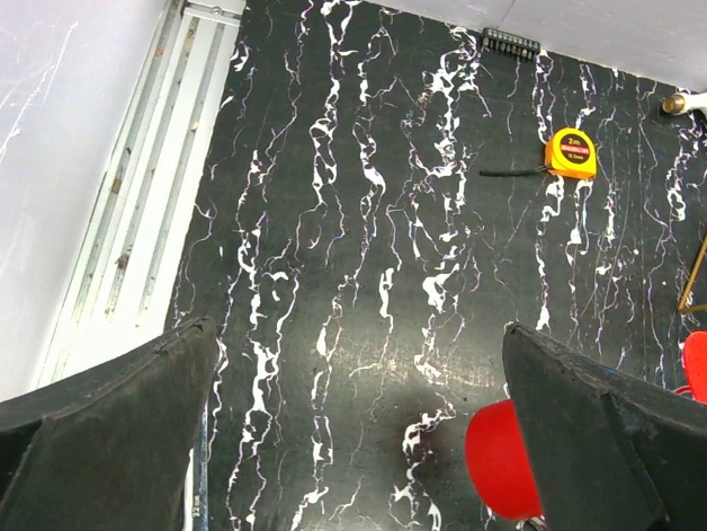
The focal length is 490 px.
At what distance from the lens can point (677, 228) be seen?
0.588 m

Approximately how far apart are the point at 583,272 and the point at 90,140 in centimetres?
53.9

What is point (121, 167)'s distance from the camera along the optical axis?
52.5 cm

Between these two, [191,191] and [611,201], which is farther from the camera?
[611,201]

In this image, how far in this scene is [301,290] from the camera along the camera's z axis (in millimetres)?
486

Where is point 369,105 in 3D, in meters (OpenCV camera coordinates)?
(0.019, -0.183, 0.558)

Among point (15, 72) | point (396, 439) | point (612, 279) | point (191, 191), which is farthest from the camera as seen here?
point (612, 279)

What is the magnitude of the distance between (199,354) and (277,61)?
49.0 cm

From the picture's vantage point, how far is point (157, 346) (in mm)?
118

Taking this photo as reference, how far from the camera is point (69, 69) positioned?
0.411 m

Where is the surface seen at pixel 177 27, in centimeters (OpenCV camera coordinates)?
(-20.8, -28.1, 57.9)

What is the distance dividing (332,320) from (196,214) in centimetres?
17.2

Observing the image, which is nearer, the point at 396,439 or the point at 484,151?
the point at 396,439

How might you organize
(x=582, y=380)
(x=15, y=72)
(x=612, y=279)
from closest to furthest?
(x=582, y=380)
(x=15, y=72)
(x=612, y=279)

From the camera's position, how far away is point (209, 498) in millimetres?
423

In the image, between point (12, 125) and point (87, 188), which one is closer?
point (12, 125)

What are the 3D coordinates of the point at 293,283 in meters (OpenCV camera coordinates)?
(-0.059, 0.018, 0.487)

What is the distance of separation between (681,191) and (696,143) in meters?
0.081

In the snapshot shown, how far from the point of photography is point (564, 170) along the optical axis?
22.27 inches

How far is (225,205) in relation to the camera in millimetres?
496

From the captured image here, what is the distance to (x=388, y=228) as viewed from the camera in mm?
520

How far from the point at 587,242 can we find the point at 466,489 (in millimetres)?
308

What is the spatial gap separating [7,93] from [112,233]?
182 mm
